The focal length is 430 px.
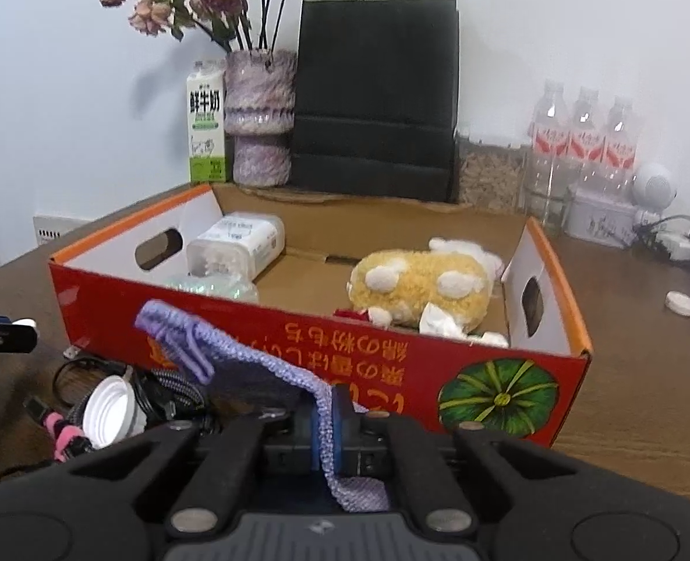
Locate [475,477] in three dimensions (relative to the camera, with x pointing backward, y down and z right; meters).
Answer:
(-0.074, 0.037, 0.025)

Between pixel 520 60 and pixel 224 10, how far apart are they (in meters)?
0.479

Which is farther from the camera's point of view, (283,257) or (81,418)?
(283,257)

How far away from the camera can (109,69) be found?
856 millimetres

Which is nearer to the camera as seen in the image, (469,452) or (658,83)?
(469,452)

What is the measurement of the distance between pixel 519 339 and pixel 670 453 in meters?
0.138

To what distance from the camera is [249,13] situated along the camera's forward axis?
63.6cm

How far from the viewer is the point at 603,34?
540mm

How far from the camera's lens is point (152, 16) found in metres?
0.544

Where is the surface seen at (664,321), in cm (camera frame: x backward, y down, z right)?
(-35.0, 3.8, 32.3)

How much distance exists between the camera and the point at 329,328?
0.654 ft

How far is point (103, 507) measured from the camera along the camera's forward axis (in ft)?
0.169

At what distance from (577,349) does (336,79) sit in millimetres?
568

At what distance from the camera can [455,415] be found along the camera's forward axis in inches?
8.02

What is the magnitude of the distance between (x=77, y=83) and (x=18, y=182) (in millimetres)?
481

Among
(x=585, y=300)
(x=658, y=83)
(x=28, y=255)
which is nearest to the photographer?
(x=585, y=300)

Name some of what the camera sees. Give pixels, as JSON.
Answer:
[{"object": "purple knitted cloth", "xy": [229, 353]}]

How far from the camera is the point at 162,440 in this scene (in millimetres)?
78
